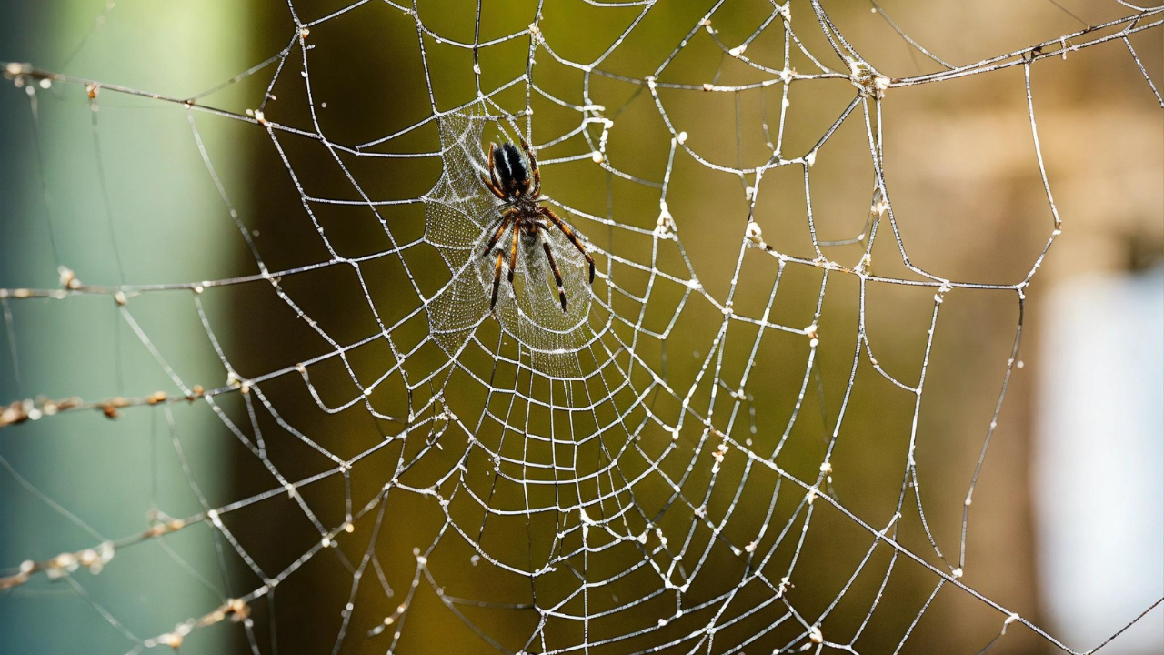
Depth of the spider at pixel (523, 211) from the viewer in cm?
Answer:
15.1
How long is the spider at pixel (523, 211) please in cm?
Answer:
2.8
